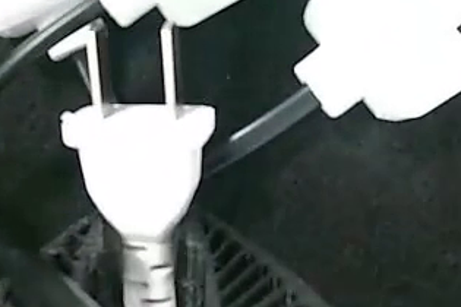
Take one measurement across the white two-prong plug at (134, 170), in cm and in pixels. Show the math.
Physical size: about 2.1 cm
Edges: (86, 188), (205, 144)
Size in the image = sqrt((205 - 86)^2 + (188 - 144)^2) = 127 px
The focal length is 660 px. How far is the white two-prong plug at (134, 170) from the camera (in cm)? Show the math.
Depth = focal length * physical size / size in the image = 660 * 2.1 / 127 = 10.9 cm
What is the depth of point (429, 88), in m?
0.110
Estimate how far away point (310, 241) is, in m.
0.128
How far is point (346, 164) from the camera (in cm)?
12.7
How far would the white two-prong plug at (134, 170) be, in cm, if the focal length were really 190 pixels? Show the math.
Depth = focal length * physical size / size in the image = 190 * 2.1 / 127 = 3.1 cm
